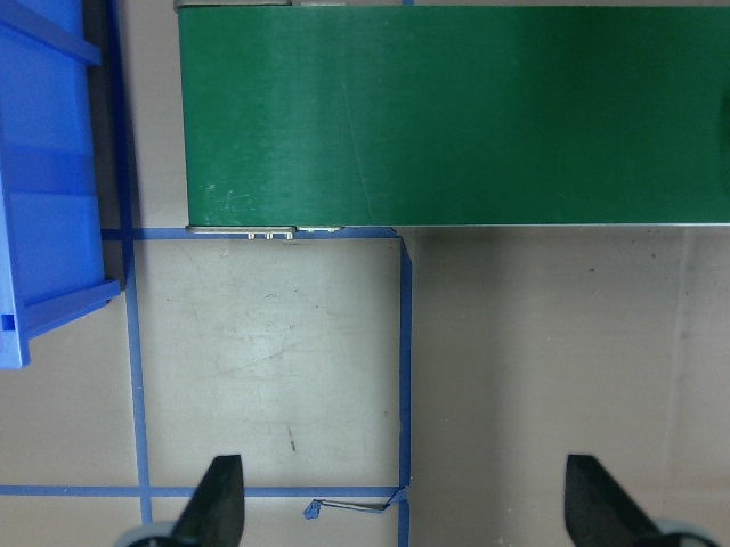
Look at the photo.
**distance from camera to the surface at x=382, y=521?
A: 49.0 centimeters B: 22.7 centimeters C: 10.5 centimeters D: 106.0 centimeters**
A

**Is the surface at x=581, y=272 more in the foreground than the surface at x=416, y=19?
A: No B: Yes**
A

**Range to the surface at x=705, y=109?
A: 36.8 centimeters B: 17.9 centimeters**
A

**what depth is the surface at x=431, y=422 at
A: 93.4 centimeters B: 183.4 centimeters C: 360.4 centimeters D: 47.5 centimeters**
D

